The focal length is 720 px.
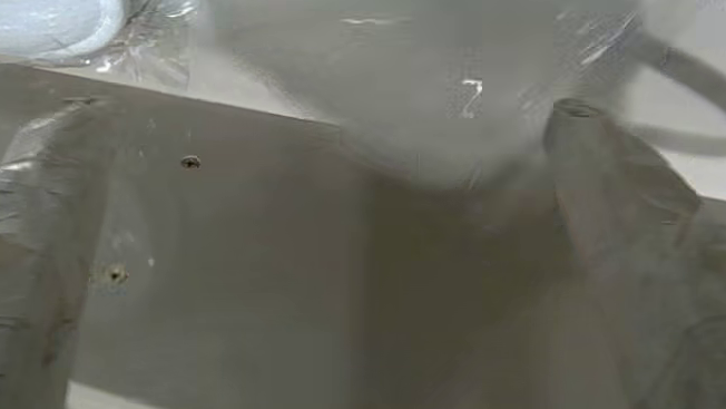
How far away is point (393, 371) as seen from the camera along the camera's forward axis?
8.47 inches

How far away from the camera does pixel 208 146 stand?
0.278m

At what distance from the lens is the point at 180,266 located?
9.28 inches

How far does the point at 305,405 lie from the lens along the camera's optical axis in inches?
8.05

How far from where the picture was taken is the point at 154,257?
0.778 feet

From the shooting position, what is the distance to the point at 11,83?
0.292m

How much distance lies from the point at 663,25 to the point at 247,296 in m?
0.158

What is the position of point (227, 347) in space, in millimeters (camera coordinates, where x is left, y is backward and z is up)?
(41, -215, -43)

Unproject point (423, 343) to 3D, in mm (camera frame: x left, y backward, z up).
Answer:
(-17, -223, -41)

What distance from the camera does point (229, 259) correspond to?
24.0 centimetres

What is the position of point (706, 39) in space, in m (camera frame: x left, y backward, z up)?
(-0.109, -0.244, 0.053)

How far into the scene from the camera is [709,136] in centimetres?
26.7

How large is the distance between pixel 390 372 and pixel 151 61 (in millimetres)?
160

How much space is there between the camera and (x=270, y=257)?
0.792 ft
